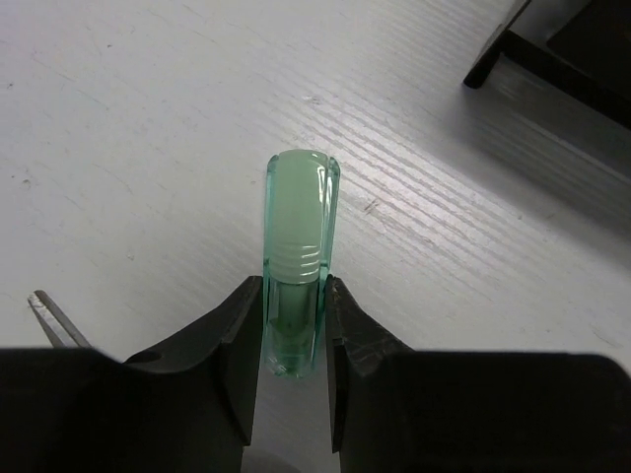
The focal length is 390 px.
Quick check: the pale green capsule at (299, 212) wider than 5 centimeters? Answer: No
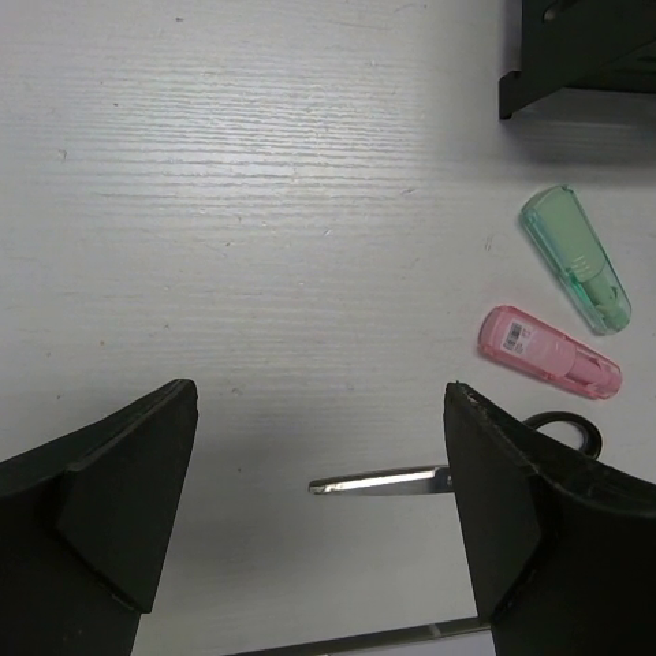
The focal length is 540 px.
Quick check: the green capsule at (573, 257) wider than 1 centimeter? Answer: Yes
